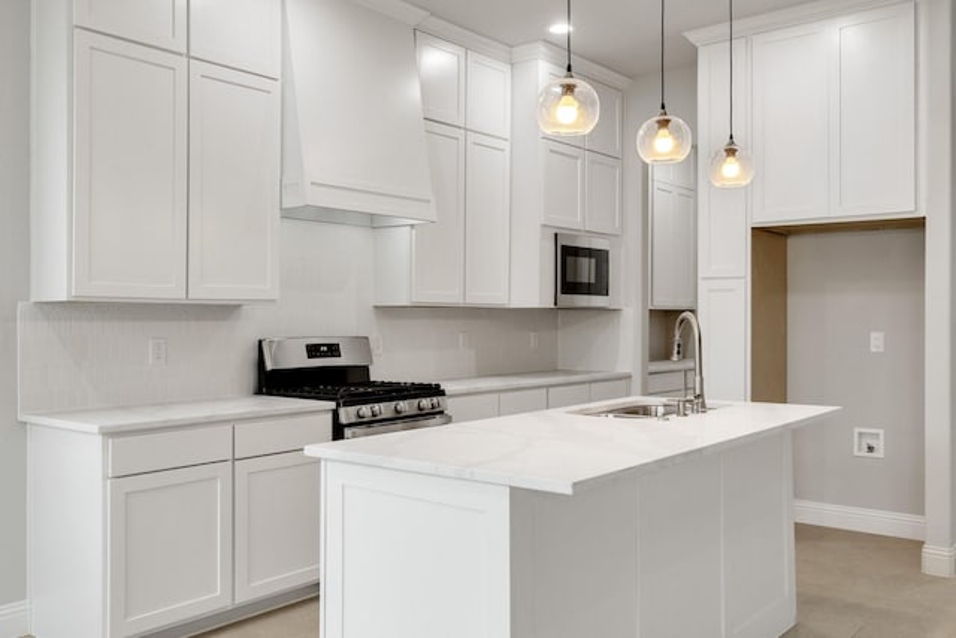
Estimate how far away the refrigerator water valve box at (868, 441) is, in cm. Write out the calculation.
Opposite edges: (853, 442), (884, 442)
Actual size ≈ 18.4 cm
Size in pixels = 884 - 853 = 31 px
Focal length ≈ 840 px
Distance = focal length * actual size / size in pixels = 840 * 18.4 / 31 = 498.6 cm
